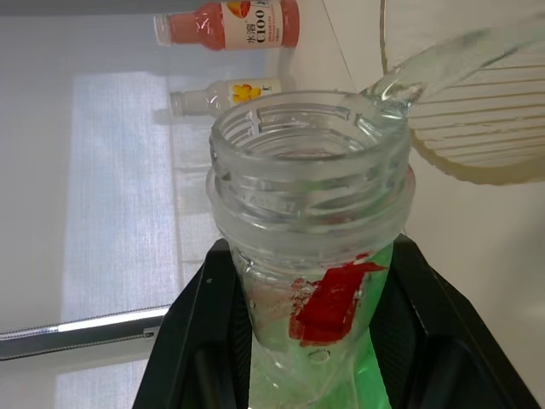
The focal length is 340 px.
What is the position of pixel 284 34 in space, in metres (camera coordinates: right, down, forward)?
(0.020, -0.229, 0.458)

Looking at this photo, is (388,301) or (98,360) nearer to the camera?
(388,301)

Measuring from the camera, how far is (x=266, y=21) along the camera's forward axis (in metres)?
0.447

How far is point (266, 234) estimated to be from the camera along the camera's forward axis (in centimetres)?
5.9

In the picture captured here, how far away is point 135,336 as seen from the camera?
0.656 metres

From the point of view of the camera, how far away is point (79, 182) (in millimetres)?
793

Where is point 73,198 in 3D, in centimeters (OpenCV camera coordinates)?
(-45.8, -0.8, 77.8)

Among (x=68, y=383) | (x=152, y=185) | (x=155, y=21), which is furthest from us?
(x=152, y=185)

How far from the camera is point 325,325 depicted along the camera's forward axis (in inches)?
2.56

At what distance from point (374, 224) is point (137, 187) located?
32.12 inches

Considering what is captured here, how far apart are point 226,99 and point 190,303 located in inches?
18.78

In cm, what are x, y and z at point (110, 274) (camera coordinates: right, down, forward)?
(-34.6, 15.8, 72.3)

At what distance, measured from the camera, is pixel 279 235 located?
58 millimetres

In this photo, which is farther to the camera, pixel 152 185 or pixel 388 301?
pixel 152 185

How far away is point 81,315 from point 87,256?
0.126m

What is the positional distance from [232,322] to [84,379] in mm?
740

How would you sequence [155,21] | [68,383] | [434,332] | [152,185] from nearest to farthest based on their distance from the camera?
1. [434,332]
2. [155,21]
3. [68,383]
4. [152,185]

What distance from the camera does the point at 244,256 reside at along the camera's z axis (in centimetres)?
6.3

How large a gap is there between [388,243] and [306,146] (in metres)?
0.026

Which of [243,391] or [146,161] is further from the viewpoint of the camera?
[146,161]

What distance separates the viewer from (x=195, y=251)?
0.757 meters

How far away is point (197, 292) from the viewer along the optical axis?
0.065 meters

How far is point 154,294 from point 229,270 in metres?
0.716
